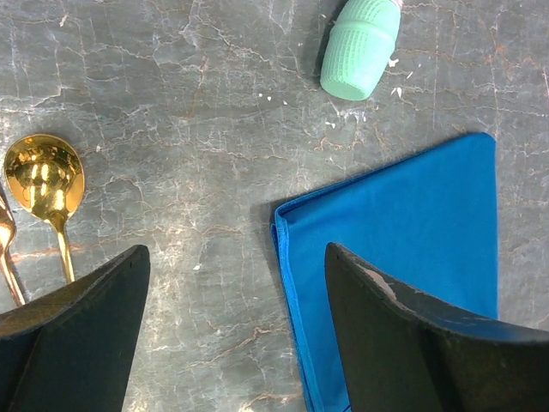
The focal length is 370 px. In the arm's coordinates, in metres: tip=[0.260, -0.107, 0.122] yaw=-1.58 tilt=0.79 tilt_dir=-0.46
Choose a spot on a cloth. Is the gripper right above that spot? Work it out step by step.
Cloth: pixel (409, 214)
Going straight down, the gripper lands at: (168, 206)
Error right in the picture ≈ 0.222 m
Error up in the picture ≈ -0.025 m
Picture right, in the arm's axes = (cos(yaw), sin(yaw)) = (cos(-1.58), sin(-1.58)) = (-0.009, -1.000)
Picture up, in the arm's axes = (-sin(yaw), cos(yaw)) = (1.000, -0.009)
Move = error right × picture right + error up × picture up = 0.222 × (-0.009, -1.000) + (-0.025) × (1.000, -0.009) = (-0.027, -0.222) m
Target = tip + move = (0.260, -0.107) + (-0.027, -0.222) = (0.233, -0.329) m
Distance to move = √((-0.027)² + (-0.222)²) = 0.224 m
Lined up (within 0.02 m)? 0.224 ≥ 0.02, so no
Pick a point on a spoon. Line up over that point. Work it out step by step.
Spoon: pixel (43, 166)
Going straight down, the gripper lands at: (168, 206)
Error right in the picture ≈ -0.071 m
Error up in the picture ≈ 0.031 m
Picture right, in the arm's axes = (cos(yaw), sin(yaw)) = (cos(-1.58), sin(-1.58)) = (-0.009, -1.000)
Picture up, in the arm's axes = (-sin(yaw), cos(yaw)) = (1.000, -0.009)
Move = error right × picture right + error up × picture up = -0.071 × (-0.009, -1.000) + 0.031 × (1.000, -0.009) = (0.032, 0.071) m
Target = tip + move = (0.260, -0.107) + (0.032, 0.071) = (0.292, -0.036) m
Distance to move = √(0.032² + 0.071²) = 0.078 m
Lined up already (within 0.02 m)? 0.078 ≥ 0.02, so no
